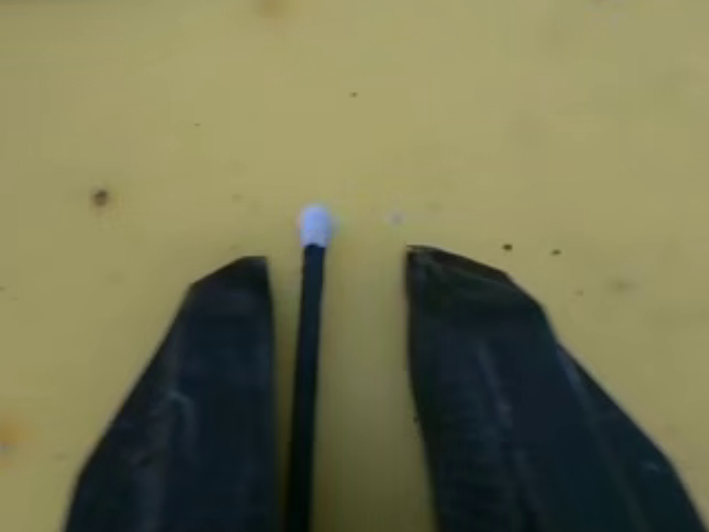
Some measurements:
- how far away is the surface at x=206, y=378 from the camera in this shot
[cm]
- 7.9 cm
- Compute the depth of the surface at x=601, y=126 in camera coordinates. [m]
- 0.127 m
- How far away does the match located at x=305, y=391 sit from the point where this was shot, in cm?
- 9.7 cm
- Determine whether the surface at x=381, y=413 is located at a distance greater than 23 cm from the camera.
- no
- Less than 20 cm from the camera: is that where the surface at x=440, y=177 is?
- yes
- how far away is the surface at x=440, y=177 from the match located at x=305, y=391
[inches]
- 1.5 in
